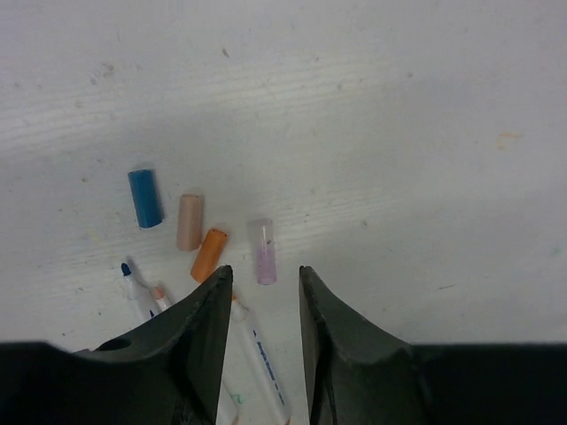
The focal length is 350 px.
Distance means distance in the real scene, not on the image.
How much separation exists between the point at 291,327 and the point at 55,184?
0.530 feet

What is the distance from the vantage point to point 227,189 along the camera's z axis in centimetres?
19.9

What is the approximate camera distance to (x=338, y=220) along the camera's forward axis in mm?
217

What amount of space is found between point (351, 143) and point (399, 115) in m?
0.034

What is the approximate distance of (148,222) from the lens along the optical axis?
0.186 meters

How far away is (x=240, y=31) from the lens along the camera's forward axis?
7.09 inches

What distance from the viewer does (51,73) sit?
16.8cm

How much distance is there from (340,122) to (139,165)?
0.116 meters

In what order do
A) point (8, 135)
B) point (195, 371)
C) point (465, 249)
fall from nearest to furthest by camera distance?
point (195, 371), point (8, 135), point (465, 249)

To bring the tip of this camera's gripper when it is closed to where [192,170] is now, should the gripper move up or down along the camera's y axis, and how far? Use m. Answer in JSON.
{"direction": "up", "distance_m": 0.049}

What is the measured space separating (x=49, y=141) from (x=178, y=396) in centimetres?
16.7

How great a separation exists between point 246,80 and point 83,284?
148 mm

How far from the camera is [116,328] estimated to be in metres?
0.206

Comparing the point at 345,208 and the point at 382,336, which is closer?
the point at 382,336

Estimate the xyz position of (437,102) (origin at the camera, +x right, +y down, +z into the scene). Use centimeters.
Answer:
(9.1, -6.9, 21.1)

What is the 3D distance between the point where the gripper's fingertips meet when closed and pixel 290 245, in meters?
0.067

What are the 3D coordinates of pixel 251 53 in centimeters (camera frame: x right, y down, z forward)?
(-2.0, -8.6, 18.4)

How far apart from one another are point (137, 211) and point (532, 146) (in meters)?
0.255

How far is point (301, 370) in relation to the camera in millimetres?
239

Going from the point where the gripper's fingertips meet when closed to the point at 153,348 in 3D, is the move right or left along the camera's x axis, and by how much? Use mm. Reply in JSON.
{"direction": "left", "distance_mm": 19}

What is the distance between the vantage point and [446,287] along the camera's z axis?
0.246 m

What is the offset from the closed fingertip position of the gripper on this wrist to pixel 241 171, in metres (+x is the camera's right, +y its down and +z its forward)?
(-0.019, -0.049, 0.050)

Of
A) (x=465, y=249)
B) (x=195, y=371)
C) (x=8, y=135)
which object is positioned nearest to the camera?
(x=195, y=371)

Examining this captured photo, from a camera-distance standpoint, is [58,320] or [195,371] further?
[58,320]

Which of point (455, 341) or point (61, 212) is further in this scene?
point (455, 341)

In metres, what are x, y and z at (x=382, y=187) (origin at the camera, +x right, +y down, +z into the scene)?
(0.059, -0.018, 0.217)

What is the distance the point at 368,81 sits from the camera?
0.199 meters
